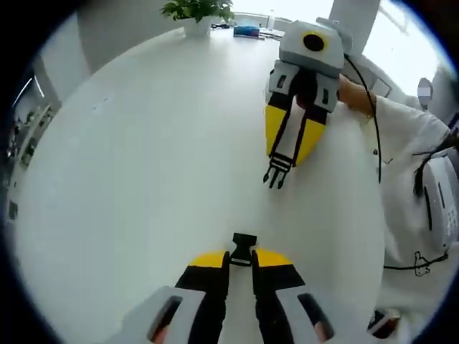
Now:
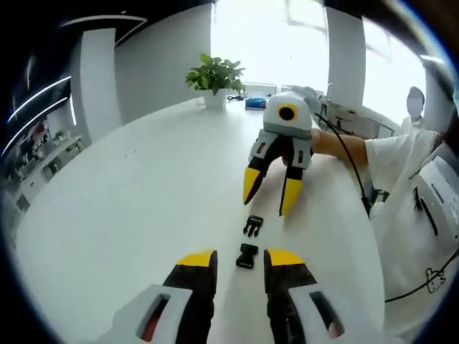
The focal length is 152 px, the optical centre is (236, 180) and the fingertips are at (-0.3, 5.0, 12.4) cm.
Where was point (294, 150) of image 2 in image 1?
[317, 87]
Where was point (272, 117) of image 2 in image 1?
[293, 46]
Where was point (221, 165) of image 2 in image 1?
[212, 103]
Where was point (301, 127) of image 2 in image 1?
[330, 62]
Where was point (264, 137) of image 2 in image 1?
[282, 68]
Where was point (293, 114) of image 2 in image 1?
[323, 44]
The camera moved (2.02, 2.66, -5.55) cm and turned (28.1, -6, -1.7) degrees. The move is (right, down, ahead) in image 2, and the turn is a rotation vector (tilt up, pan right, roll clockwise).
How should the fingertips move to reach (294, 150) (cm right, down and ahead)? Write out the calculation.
Same point in image 1: (317, 87)
Lens distortion: too large to triangulate
Depth ≈ 20.7 cm
Right of the camera ≈ 8.5 cm
Down from the camera ≈ -4.4 cm
Offset = (right, down, depth) − fingertips = (8.5, -4.4, 20.7) − (-0.3, 5.0, 12.4) = (8.8, -9.4, 8.3) cm
Between the fingers? no
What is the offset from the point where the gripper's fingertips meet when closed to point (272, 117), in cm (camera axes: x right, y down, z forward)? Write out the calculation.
Same point in image 1: (293, 46)
Lens distortion: too large to triangulate
Depth ≈ 21.1 cm
Right of the camera ≈ 5.4 cm
Down from the camera ≈ -9.4 cm
Offset = (right, down, depth) − fingertips = (5.4, -9.4, 21.1) − (-0.3, 5.0, 12.4) = (5.7, -14.4, 8.7) cm
Between the fingers? no
